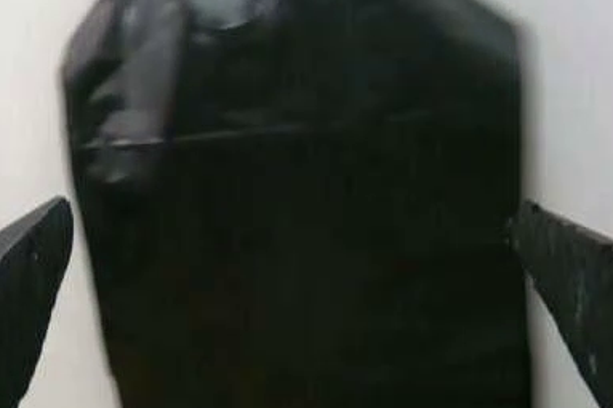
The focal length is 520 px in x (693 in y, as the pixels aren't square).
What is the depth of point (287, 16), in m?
0.30
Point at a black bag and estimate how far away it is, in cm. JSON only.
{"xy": [295, 104], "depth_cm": 31.0}
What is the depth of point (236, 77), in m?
0.32
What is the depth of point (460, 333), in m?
0.32
